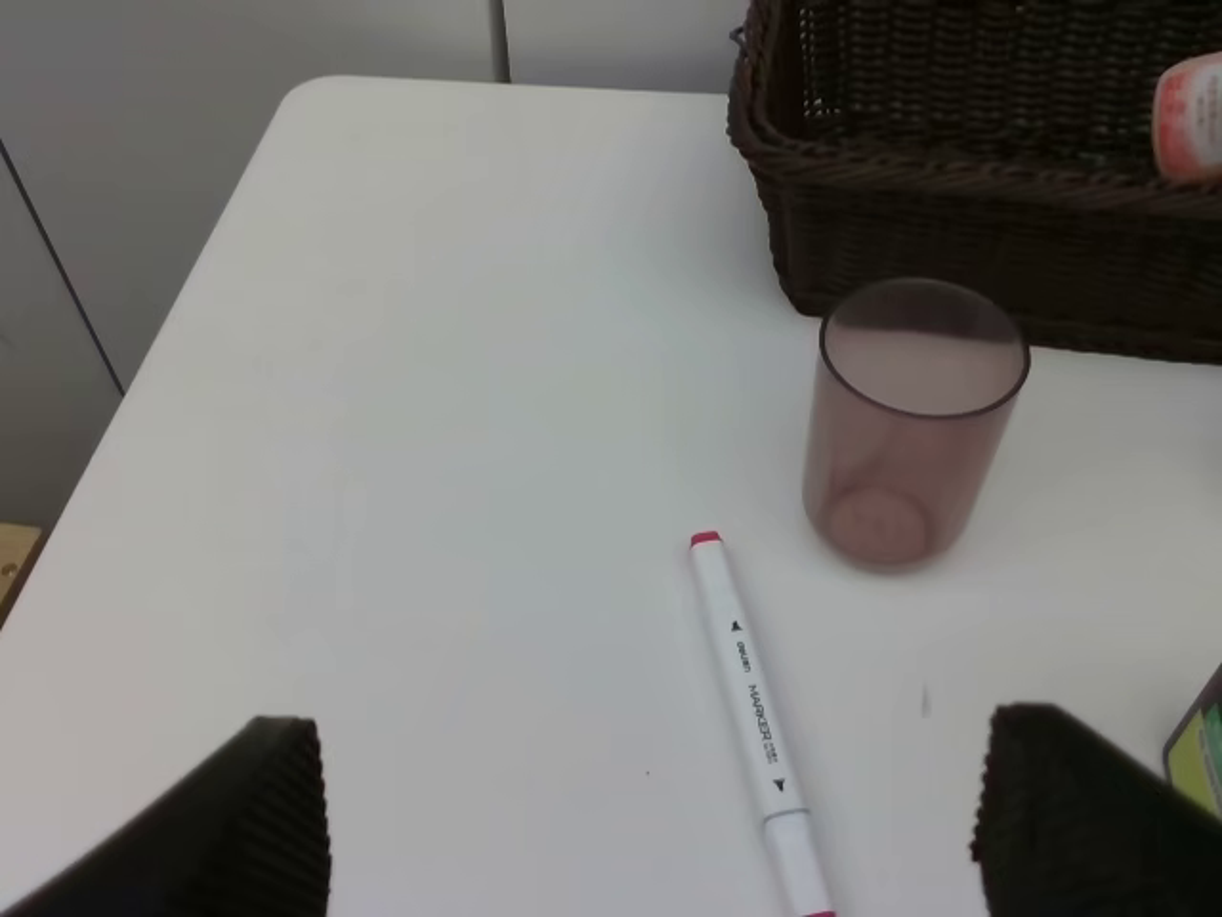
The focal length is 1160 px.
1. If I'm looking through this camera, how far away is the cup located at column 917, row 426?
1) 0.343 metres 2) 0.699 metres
1)
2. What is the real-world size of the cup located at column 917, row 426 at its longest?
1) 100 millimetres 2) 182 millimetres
1)
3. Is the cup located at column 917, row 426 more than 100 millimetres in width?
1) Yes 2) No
2)
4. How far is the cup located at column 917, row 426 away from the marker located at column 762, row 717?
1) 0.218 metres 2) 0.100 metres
2)
